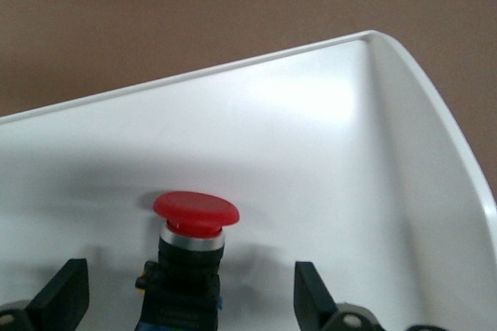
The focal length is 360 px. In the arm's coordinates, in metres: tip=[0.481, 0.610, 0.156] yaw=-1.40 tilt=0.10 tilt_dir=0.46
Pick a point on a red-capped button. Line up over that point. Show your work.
Red-capped button: pixel (194, 232)
Where the gripper would land: (194, 271)
Offset right in the image ≈ 0.000 m
Offset up in the image ≈ 0.018 m
Image right, in the arm's axes = (cos(yaw), sin(yaw)) = (cos(-1.40), sin(-1.40)) = (0.170, -0.985)
Image up, in the arm's axes = (-sin(yaw), cos(yaw)) = (0.985, 0.170)
Move = offset right · image right + offset up · image up = 0.000 · (0.170, -0.985) + 0.018 · (0.985, 0.170) = (0.018, 0.003) m
New position = tip + move = (0.481, 0.610) + (0.018, 0.003) = (0.499, 0.613) m
Distance to move = √(0.018² + 0.003²) = 0.018 m
Lined up before the move (within 0.02 m)? 0.018 < 0.02, so yes
